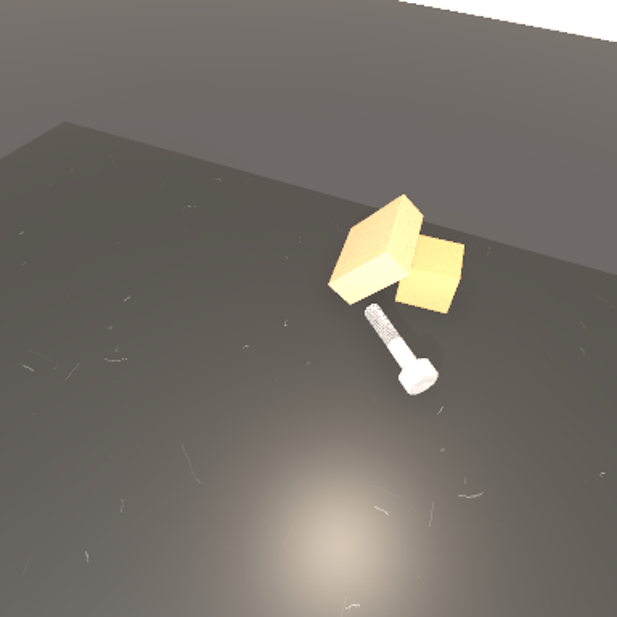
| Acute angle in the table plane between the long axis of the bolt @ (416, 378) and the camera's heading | 26 deg |
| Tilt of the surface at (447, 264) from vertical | 90 deg |
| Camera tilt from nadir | 41 deg |
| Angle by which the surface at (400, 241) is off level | 40 deg |
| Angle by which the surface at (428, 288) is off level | 90 deg |
